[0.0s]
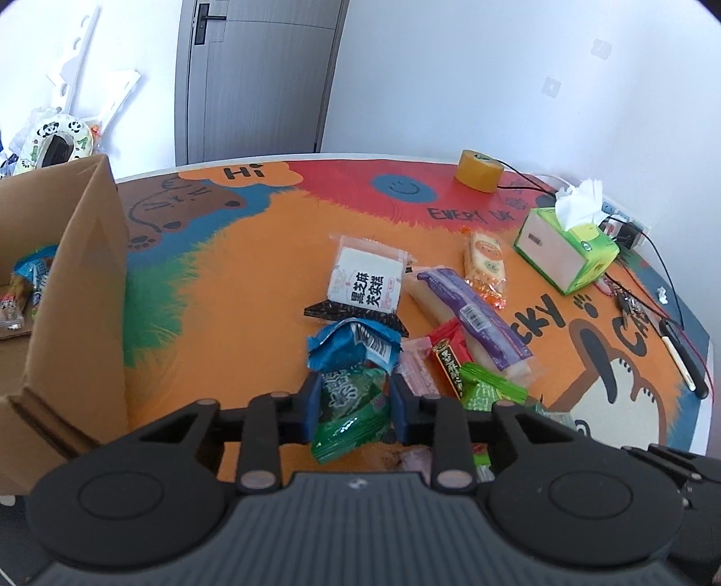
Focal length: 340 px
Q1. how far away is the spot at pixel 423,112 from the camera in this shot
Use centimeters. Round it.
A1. Maybe 111 centimetres.

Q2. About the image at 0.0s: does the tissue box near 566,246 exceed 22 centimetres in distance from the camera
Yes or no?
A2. yes

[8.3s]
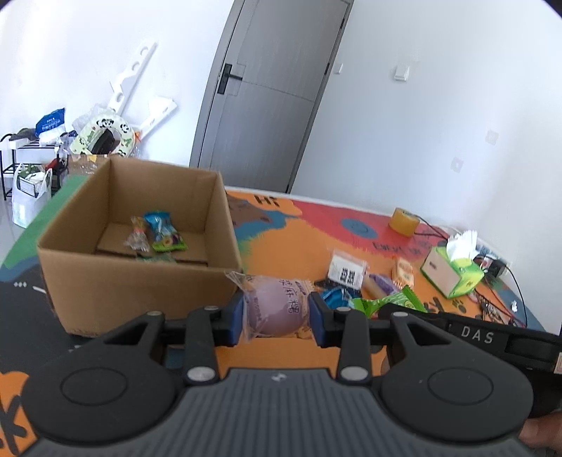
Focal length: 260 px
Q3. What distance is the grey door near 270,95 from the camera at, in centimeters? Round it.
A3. Depth: 174 centimetres.

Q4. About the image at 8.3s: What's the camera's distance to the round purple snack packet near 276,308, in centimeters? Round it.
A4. Its depth is about 14 centimetres.

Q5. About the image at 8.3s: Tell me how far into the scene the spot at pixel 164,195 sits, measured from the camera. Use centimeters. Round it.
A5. Looks like 32 centimetres.

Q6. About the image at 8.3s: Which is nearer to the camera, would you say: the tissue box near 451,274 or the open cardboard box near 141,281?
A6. It's the open cardboard box.

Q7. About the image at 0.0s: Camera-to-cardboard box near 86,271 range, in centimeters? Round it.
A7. I'd estimate 12 centimetres.

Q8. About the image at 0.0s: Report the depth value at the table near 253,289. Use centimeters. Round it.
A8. About 25 centimetres from the camera.

